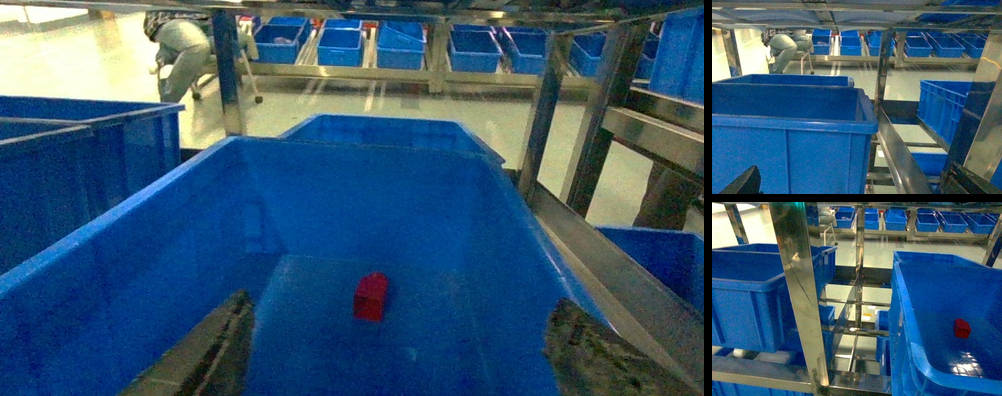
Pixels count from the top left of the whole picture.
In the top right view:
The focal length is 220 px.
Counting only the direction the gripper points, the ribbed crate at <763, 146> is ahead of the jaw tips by 21.0 cm.
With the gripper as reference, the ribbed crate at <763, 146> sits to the left.
